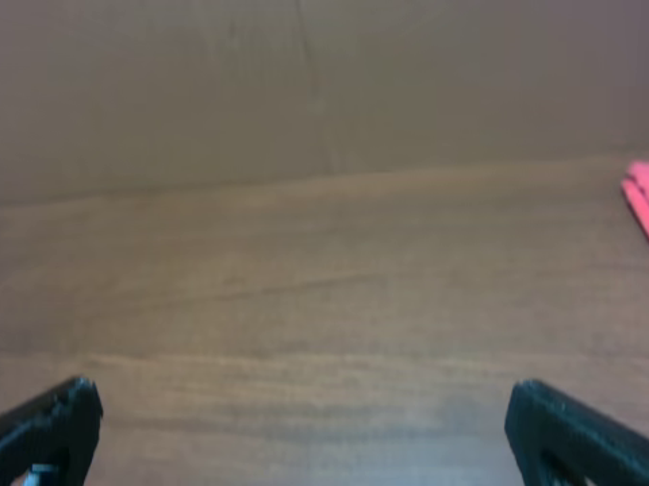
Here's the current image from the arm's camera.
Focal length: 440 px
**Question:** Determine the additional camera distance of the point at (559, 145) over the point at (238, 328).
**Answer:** around 17.8 centimetres

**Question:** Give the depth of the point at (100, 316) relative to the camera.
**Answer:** around 53.5 centimetres

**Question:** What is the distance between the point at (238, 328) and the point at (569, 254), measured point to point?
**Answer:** around 37.8 centimetres

